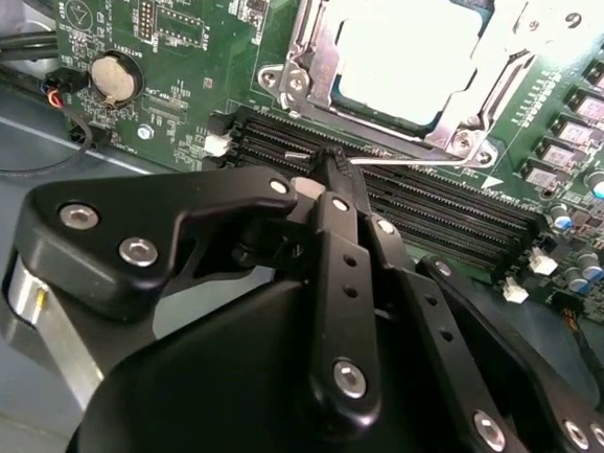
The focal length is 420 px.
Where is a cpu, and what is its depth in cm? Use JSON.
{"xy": [412, 49], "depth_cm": 14.6}
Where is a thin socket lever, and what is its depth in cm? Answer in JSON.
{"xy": [420, 161], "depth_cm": 17.7}
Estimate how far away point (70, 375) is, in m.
0.069
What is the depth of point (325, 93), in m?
0.162
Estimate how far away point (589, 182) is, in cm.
16.4
